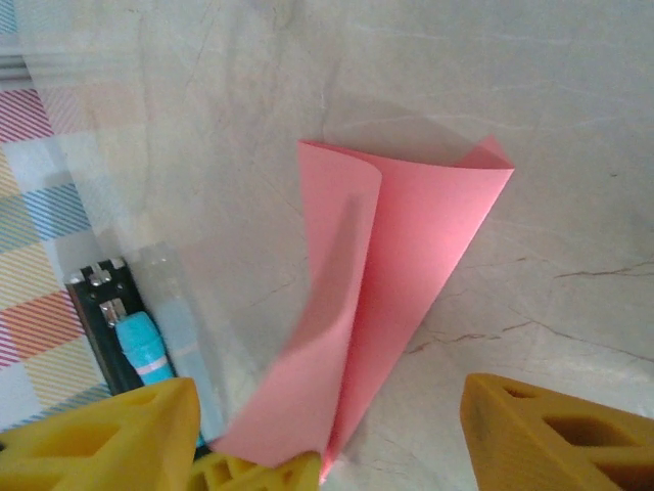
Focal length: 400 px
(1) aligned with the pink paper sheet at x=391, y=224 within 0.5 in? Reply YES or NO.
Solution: NO
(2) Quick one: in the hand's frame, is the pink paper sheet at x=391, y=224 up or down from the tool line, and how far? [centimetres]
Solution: up 2.2 cm
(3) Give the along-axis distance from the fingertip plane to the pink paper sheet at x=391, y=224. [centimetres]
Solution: ~5.1 cm
